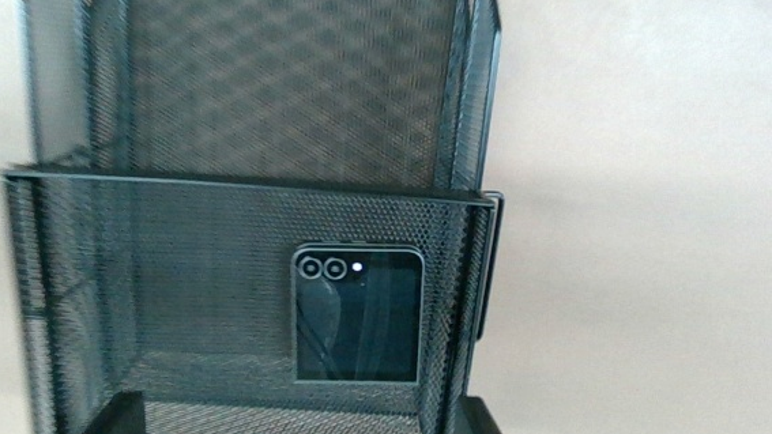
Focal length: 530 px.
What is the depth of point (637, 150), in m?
0.410
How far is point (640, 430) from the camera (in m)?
0.478
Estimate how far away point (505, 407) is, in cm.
47.1
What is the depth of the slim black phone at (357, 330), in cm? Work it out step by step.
True span ≈ 7.9 cm
Edge pixels: (357, 244), (357, 380)
Span in pixels = 380 - 244 = 136 px
Depth = focal length · true span / span in pixels = 530 · 7.9 / 136 = 30.8 cm
